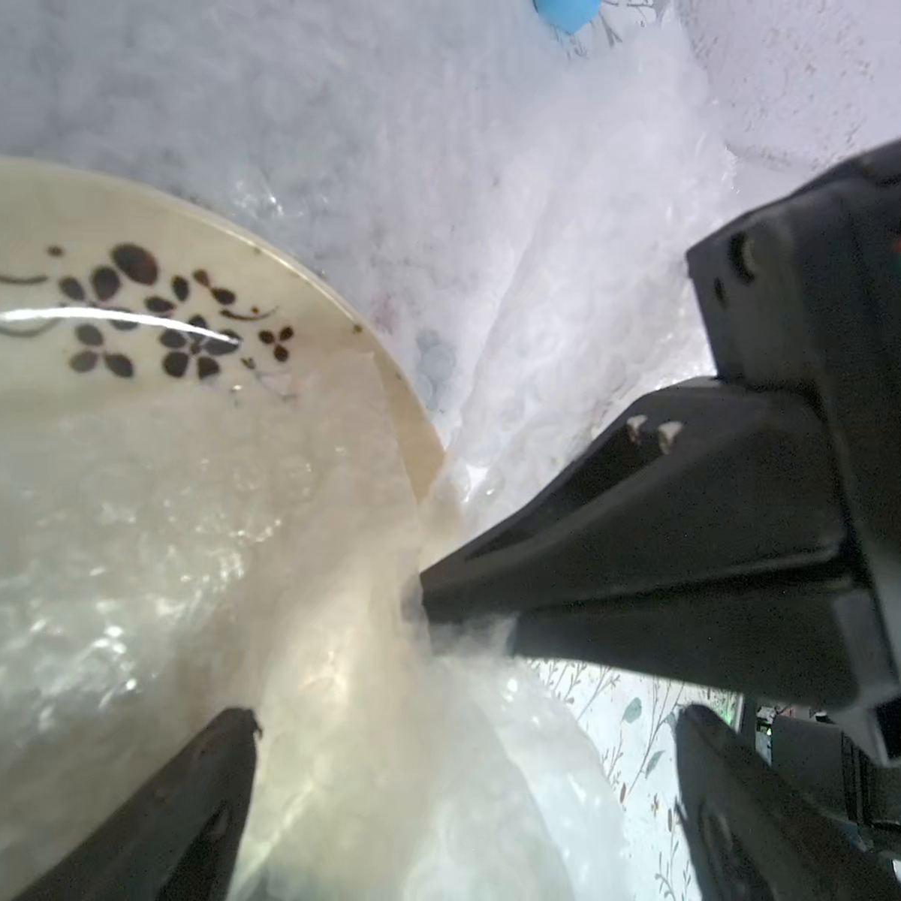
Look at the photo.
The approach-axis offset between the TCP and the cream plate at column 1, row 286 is 0.8in.
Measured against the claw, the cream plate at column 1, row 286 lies left.
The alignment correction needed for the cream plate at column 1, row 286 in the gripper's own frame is 3.1in to the left and 2.9in up.
